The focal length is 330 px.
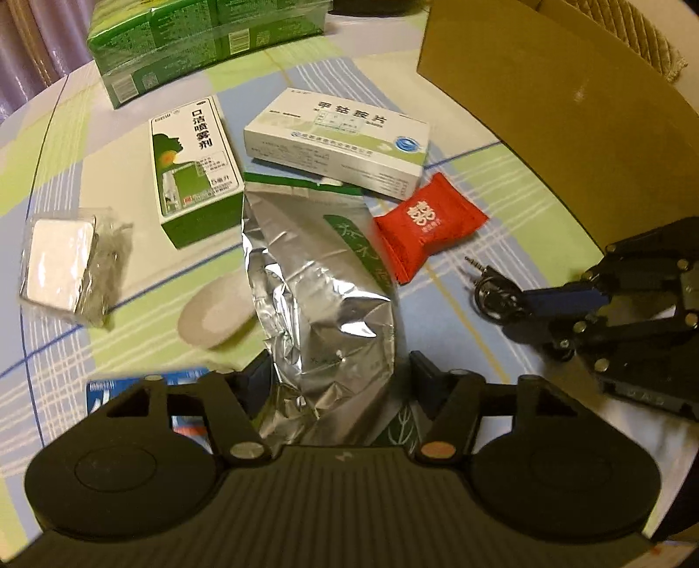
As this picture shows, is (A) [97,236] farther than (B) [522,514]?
Yes

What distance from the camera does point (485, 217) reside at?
0.188 meters

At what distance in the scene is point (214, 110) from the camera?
0.205m

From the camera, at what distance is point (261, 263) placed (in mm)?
136

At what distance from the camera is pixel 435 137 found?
0.816 feet

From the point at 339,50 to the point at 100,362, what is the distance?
37.1 centimetres

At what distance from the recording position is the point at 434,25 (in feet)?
0.759

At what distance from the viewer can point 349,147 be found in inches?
7.58

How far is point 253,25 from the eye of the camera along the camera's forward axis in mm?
261

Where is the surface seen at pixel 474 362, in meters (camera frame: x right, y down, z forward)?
(0.076, 0.049, 0.172)

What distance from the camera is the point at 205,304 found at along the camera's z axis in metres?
0.175

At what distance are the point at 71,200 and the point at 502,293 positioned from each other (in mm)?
335

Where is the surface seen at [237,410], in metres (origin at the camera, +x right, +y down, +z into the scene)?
(-0.028, 0.035, 0.078)

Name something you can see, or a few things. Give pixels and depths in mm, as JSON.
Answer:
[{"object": "cardboard box", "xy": [568, 122], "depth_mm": 183}, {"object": "blue-and-white box", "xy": [103, 392], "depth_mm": 121}, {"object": "green-and-white spray box", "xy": [192, 171], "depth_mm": 179}, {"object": "white tablet box", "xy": [341, 140], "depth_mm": 195}, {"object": "crinkled silver foil pouch", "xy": [323, 288], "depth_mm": 128}, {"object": "red sweet packet", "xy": [426, 227], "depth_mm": 182}]

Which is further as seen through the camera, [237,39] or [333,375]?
[237,39]

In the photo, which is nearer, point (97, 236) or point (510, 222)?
point (97, 236)

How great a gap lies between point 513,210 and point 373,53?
0.781ft

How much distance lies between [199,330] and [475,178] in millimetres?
222
